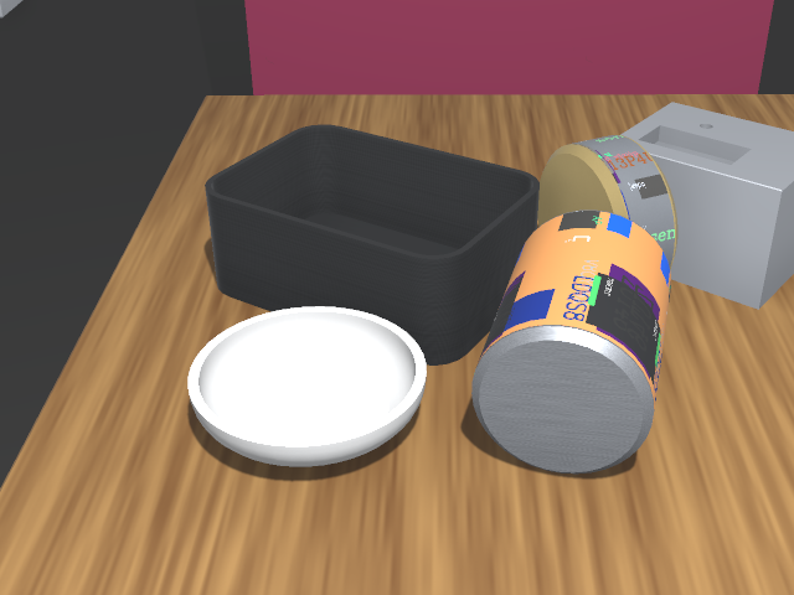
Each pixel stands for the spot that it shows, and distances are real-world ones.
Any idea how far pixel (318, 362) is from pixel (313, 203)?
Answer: 16.2 cm
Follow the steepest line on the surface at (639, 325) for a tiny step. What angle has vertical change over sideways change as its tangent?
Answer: 46 degrees
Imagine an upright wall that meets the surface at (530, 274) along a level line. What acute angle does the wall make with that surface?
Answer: 52 degrees
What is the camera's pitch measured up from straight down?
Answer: 58 degrees
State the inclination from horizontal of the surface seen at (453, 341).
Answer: 90 degrees
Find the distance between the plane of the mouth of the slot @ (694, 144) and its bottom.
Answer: 1.0 cm
